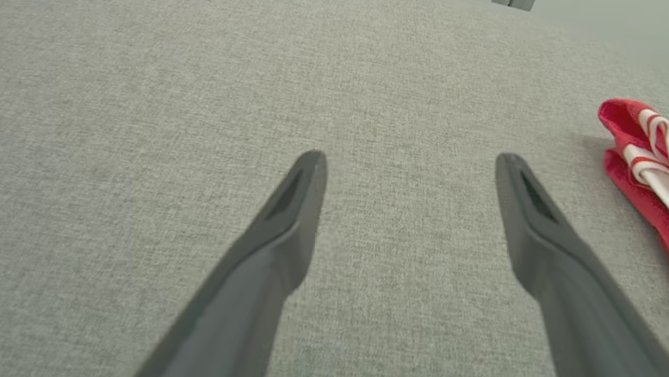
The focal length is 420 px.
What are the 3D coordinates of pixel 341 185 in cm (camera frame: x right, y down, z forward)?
(0.4, -0.2, 20.4)

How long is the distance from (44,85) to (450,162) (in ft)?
0.707

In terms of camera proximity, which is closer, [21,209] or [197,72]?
[21,209]

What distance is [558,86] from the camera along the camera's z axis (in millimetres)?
285

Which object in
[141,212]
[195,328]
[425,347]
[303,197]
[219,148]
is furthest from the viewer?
[219,148]

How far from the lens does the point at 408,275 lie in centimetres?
18.0

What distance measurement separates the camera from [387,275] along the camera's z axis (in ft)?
0.588

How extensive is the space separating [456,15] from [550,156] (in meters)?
0.177

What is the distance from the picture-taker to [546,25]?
0.368 meters

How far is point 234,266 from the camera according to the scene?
78mm

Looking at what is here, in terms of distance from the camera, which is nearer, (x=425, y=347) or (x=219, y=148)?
(x=425, y=347)

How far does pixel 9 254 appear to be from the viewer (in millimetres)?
172

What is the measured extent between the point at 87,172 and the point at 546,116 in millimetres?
258

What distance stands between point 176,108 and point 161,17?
9.6cm

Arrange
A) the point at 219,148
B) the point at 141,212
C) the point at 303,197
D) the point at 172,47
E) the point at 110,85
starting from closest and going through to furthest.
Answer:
the point at 303,197
the point at 141,212
the point at 219,148
the point at 110,85
the point at 172,47

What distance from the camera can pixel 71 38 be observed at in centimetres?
25.7

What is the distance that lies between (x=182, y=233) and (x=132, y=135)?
0.063 m

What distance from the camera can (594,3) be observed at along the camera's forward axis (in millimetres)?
648

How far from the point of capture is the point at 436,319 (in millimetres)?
171

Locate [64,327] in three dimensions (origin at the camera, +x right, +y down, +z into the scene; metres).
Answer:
(-0.092, 0.047, 0.159)

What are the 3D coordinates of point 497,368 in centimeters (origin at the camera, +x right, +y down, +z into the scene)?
(6.4, 7.1, 16.2)

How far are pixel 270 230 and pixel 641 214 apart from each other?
22.2 centimetres

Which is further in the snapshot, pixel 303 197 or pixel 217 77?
pixel 217 77
